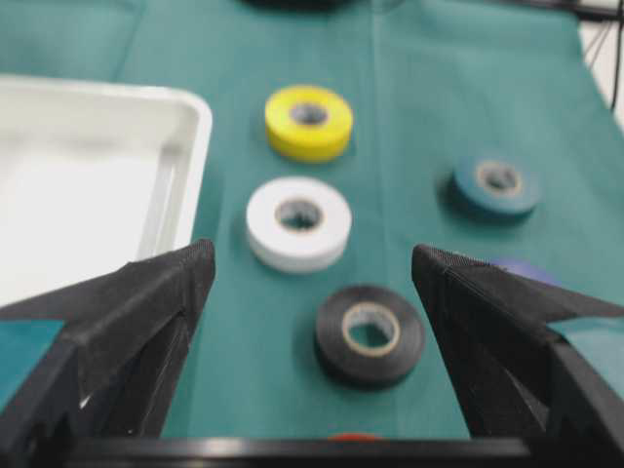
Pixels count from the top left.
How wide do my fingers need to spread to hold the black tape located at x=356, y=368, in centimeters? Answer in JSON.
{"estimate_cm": 6.8}

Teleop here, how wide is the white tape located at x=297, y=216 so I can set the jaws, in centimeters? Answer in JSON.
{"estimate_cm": 7.4}

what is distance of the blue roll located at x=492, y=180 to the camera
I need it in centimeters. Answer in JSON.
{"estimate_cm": 50.0}

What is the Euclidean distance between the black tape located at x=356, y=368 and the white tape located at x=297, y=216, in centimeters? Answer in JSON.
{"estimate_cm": 13.5}

